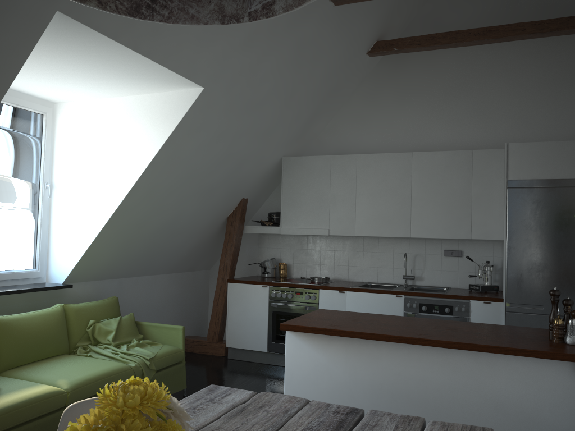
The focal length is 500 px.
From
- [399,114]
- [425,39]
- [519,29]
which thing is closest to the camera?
[519,29]

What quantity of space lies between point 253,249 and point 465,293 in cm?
270

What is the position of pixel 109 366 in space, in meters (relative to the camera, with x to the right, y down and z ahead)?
(-1.30, 1.10, 3.65)

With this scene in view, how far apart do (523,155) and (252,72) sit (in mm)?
2584

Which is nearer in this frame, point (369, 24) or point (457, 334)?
point (457, 334)

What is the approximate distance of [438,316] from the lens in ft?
15.7

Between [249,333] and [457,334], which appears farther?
[249,333]

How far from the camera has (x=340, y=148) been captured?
19.9ft

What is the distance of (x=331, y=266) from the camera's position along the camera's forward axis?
19.8ft

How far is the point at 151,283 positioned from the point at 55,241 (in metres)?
1.33

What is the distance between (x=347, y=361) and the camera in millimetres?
2817

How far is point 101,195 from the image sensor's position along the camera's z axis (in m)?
4.30

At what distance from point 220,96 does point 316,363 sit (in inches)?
93.4

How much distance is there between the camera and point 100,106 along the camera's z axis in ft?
14.3

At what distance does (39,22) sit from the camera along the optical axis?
2.60 metres

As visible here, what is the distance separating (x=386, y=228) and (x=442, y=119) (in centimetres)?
143

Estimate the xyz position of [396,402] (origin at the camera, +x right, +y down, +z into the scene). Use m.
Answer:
(0.59, 1.01, 2.70)

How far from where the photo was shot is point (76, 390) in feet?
10.6

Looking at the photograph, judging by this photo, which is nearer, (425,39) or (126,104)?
(126,104)

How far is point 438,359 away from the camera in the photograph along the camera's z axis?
2628 millimetres

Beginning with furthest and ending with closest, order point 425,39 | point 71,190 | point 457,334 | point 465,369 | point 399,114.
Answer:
point 399,114 > point 425,39 > point 71,190 > point 457,334 > point 465,369

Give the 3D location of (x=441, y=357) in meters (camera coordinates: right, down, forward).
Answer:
(0.81, 0.75, 2.62)

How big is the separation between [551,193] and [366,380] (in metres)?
2.80
